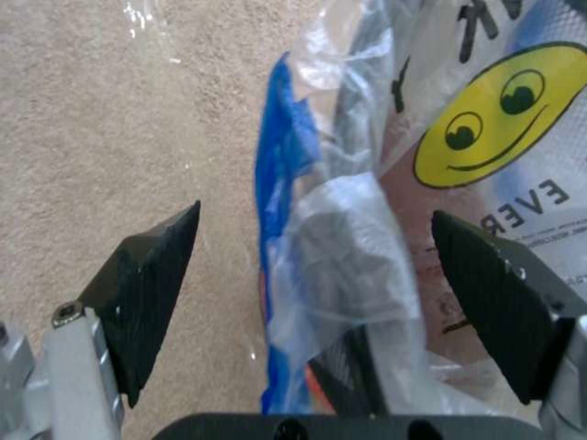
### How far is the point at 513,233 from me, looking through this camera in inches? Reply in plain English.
8.1 inches or so.

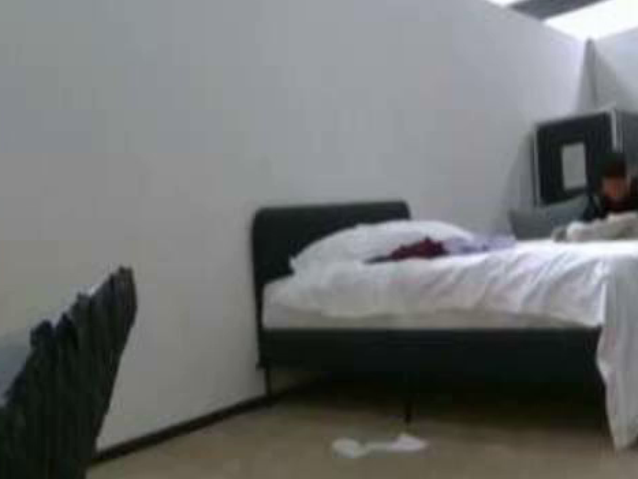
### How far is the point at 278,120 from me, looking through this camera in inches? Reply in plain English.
153.6 inches or so.

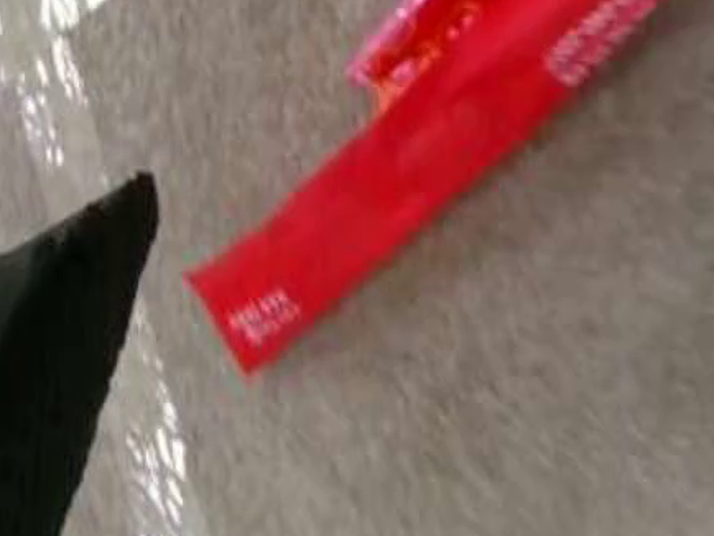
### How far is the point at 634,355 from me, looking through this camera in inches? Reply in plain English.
8.4 inches or so.

